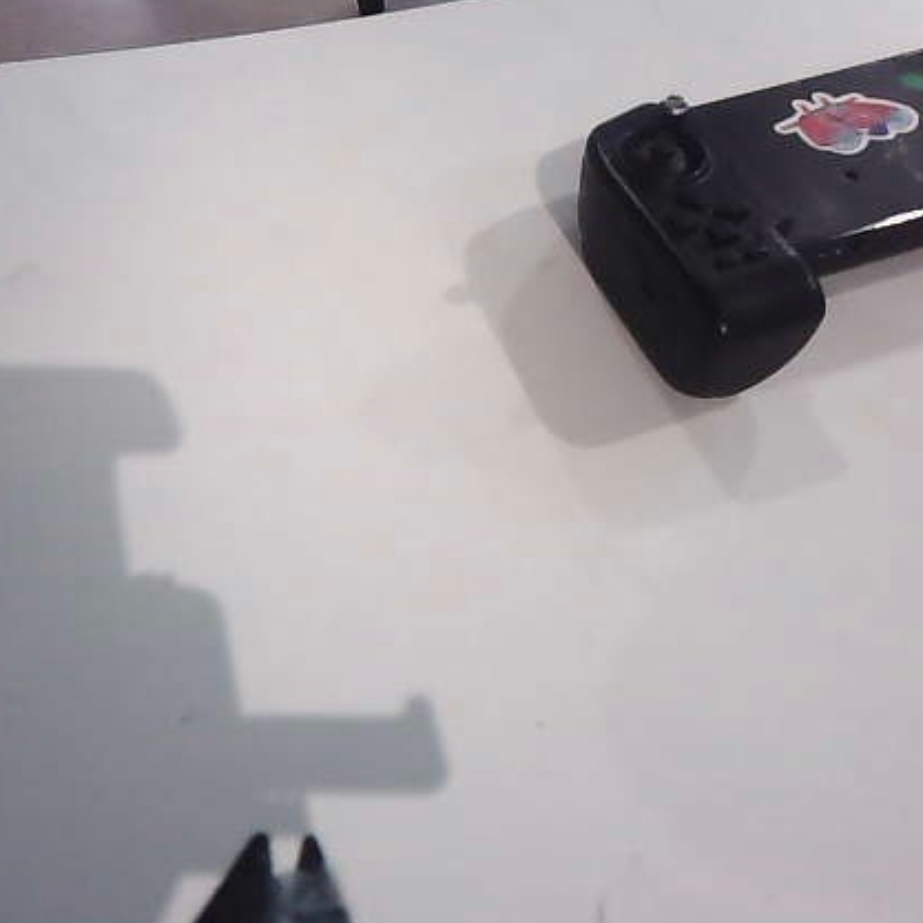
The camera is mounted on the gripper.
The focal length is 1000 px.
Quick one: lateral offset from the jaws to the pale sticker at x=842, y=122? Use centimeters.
right: 17.1 centimeters

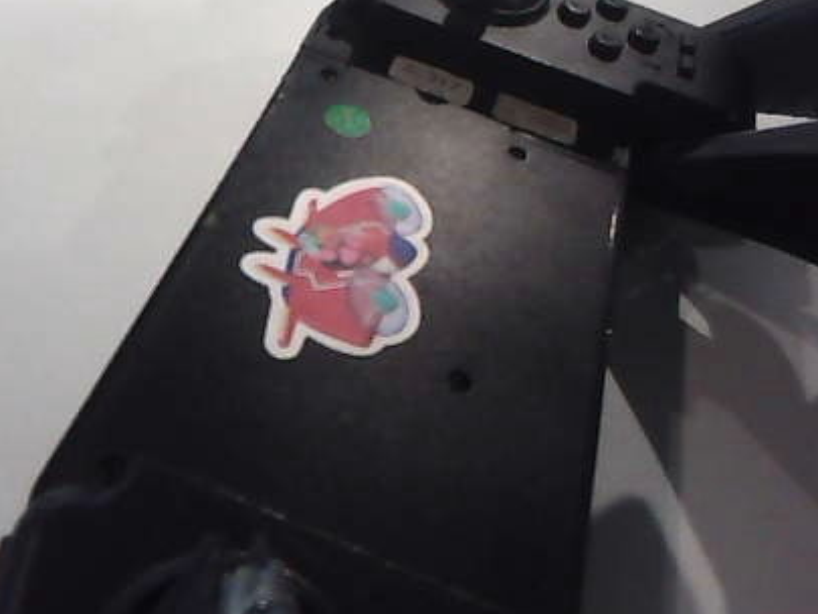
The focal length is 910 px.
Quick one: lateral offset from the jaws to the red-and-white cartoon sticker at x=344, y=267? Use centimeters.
right: 1.3 centimeters

